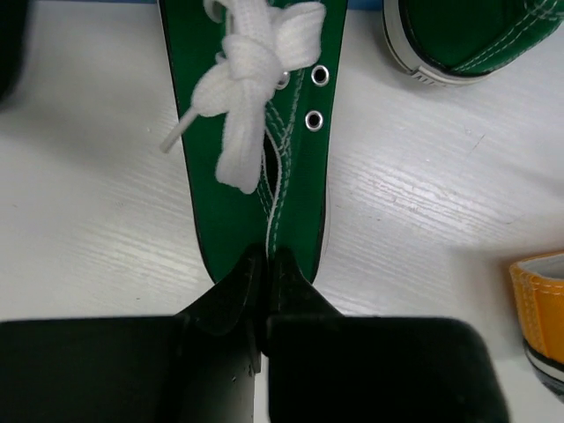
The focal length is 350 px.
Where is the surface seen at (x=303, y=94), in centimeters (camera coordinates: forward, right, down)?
(13.1, 0.7, -4.6)

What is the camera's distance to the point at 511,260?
19.5cm

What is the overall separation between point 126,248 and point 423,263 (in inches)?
6.53

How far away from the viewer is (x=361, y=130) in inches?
7.24

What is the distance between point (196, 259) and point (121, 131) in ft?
0.258

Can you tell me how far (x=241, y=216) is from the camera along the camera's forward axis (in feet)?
0.459

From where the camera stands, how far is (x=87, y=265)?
0.189m

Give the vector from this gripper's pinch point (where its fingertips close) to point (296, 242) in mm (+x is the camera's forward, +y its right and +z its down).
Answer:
(-10, 11, -6)

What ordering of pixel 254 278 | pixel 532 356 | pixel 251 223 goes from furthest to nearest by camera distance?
pixel 532 356 → pixel 251 223 → pixel 254 278

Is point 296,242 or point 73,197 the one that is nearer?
point 296,242

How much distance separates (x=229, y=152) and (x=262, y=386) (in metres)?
0.145

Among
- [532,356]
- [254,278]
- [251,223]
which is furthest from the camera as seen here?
[532,356]

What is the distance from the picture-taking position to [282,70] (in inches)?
4.64

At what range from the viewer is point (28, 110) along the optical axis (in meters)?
0.178

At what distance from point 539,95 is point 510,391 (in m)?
0.172

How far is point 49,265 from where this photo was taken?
189 mm

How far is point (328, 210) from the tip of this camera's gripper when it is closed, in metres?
0.052

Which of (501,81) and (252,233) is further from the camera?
(501,81)

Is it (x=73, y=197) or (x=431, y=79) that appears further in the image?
(x=73, y=197)

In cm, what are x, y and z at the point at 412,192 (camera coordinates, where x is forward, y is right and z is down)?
(18.9, 7.0, -1.3)

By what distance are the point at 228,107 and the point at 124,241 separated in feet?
0.363

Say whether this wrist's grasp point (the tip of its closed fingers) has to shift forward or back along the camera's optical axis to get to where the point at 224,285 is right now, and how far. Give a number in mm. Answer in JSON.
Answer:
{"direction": "back", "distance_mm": 50}

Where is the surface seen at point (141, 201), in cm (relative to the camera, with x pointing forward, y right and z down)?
(18.6, -7.7, -0.8)

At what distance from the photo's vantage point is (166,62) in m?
0.177

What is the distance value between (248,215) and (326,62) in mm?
67

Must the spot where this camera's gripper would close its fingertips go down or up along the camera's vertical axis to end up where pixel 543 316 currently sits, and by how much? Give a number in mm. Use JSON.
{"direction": "down", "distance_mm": 30}

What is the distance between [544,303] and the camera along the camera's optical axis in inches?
6.17
